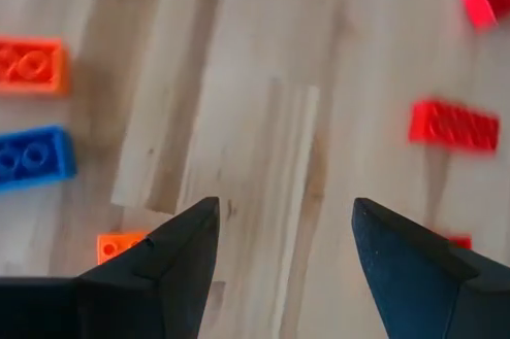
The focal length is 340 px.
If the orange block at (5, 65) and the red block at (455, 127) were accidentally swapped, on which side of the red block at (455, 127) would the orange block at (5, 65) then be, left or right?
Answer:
right
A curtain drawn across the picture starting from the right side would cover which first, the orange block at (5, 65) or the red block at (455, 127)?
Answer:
the red block
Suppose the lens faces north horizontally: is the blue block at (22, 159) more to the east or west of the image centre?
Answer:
west
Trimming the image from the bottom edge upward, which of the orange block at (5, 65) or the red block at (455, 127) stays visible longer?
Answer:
the orange block
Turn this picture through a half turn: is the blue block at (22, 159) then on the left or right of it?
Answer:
right
